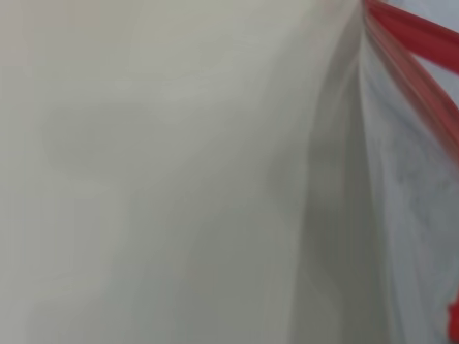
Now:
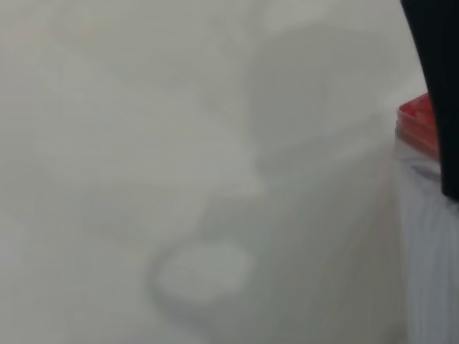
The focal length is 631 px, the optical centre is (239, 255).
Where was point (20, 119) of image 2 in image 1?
out of view
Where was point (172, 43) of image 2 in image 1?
out of view
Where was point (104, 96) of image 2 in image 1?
out of view
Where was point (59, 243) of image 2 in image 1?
out of view
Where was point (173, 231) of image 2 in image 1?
out of view
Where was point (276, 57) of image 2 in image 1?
out of view
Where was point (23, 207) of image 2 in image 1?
out of view
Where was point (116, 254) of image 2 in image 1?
out of view
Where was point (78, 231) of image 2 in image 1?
out of view
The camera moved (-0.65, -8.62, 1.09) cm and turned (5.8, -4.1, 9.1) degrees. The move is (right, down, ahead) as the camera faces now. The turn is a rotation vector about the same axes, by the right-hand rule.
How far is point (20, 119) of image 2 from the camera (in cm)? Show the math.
Match in image 1: out of view, so can't triangulate
Estimated depth ≈ 32.8 cm
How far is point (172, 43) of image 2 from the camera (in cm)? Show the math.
Match in image 1: out of view, so can't triangulate
Estimated depth ≈ 34.3 cm
